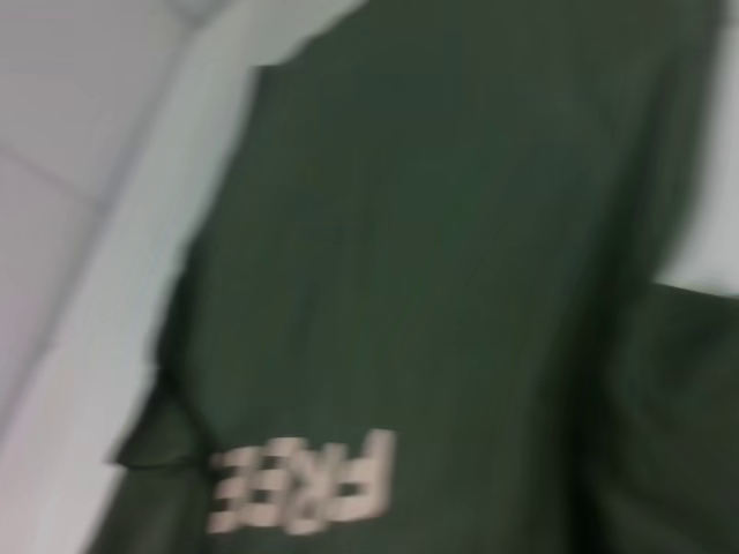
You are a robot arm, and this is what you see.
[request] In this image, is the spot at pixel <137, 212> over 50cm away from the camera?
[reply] yes
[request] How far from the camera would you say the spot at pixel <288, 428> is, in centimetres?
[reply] 44.9cm
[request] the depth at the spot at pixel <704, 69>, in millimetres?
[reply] 351mm
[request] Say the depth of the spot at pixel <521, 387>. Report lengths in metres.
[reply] 0.324m
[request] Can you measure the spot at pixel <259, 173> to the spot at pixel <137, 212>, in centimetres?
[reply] 35.6cm
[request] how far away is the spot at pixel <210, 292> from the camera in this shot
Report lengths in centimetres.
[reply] 65.3cm
